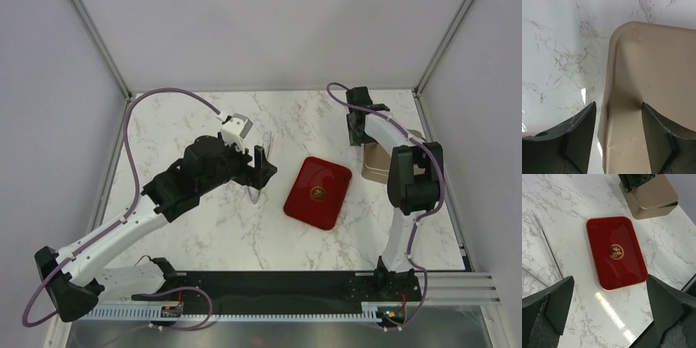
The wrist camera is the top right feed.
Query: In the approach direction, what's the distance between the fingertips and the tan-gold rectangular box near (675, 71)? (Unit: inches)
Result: approximately 1.2 in
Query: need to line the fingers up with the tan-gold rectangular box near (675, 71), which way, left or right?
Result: right
